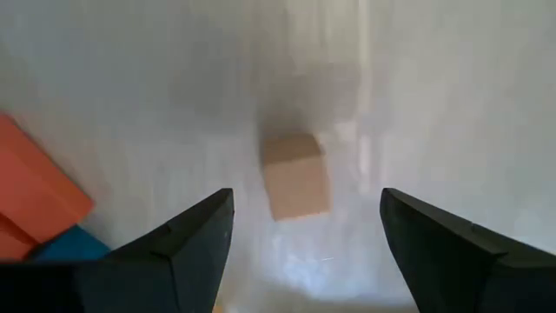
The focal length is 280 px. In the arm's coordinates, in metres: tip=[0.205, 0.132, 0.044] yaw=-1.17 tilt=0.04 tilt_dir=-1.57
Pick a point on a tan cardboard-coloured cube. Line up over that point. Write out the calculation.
Tan cardboard-coloured cube: pixel (294, 165)
Going straight down, the gripper lands at: (297, 181)
Error right in the picture ≈ -0.002 m
Error up in the picture ≈ 0.007 m
Picture right, in the arm's axes = (cos(yaw), sin(yaw)) = (cos(-1.17), sin(-1.17)) = (0.390, -0.921)
Picture up, in the arm's axes = (-sin(yaw), cos(yaw)) = (0.921, 0.390)
Move = error right × picture right + error up × picture up = -0.002 × (0.390, -0.921) + 0.007 × (0.921, 0.390) = (0.006, 0.005) m
New position = tip + move = (0.205, 0.132) + (0.006, 0.005) = (0.211, 0.137) m
Length of the move = √(0.006² + 0.005²) = 0.008 m
Lined up to begin with (within 0.02 m)? 0.008 < 0.02, so yes
